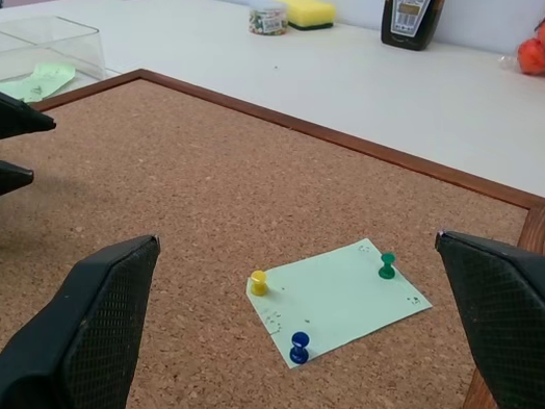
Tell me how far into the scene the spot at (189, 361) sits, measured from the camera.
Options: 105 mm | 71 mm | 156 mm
156 mm

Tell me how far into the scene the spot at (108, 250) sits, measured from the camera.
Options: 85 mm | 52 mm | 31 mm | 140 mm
85 mm

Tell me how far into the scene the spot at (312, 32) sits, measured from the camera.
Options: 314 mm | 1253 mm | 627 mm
627 mm

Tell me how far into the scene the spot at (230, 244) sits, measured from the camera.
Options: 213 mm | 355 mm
213 mm

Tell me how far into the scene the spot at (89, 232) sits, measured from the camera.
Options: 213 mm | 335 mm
213 mm

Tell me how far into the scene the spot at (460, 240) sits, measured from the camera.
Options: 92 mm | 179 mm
92 mm

